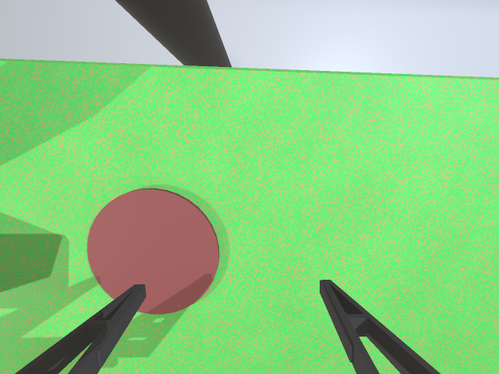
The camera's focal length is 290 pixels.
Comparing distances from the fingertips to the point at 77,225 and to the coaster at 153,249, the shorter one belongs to the coaster at 153,249.
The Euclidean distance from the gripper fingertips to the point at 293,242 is 10.5 cm.
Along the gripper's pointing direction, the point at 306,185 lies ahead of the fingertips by 9.5 cm.
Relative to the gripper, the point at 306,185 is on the right.
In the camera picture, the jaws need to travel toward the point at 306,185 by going up.
